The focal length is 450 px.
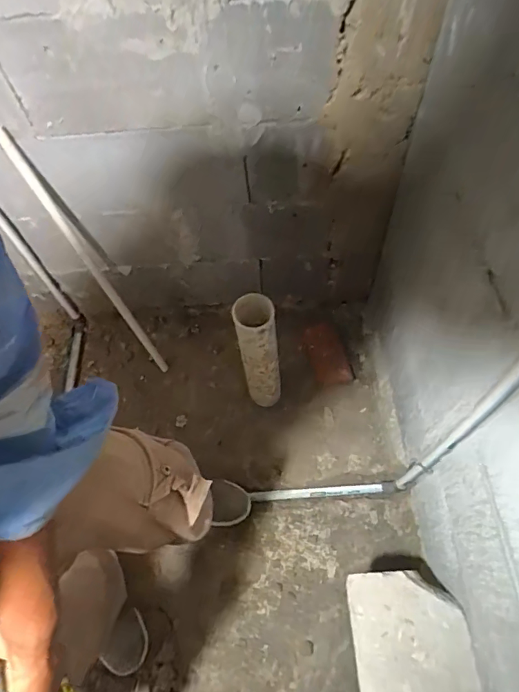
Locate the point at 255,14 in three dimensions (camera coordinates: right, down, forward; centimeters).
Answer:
(-0.7, -50.1, 67.3)

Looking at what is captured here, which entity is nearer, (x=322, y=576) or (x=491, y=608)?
(x=491, y=608)

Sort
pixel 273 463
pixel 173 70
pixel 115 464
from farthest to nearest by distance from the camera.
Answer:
pixel 273 463
pixel 173 70
pixel 115 464

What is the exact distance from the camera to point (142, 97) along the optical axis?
32.52 inches

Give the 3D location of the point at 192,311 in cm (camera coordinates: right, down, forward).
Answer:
(-21.4, -11.2, 143.3)

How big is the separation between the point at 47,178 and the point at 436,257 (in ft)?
2.99

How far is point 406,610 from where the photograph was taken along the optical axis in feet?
2.68

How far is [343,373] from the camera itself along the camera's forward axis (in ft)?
4.32

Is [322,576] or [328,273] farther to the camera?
[328,273]

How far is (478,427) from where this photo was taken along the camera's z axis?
2.335 feet

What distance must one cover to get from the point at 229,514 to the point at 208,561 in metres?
0.12

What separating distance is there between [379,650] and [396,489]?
1.455 feet

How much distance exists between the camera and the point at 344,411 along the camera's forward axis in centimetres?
128.1

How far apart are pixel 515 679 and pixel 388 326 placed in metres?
0.83

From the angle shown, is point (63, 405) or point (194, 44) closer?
point (63, 405)

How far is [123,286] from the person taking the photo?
1.35m

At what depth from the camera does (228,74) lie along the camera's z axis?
0.78 m

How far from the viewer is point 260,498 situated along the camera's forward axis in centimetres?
119.8

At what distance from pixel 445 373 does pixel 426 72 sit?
27.01 inches

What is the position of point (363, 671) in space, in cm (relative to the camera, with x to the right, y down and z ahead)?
(18.0, 56.2, 76.9)

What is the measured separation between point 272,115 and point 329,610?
109.5 cm

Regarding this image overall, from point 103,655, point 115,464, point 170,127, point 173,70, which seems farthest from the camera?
point 103,655

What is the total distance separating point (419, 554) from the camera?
3.524 feet
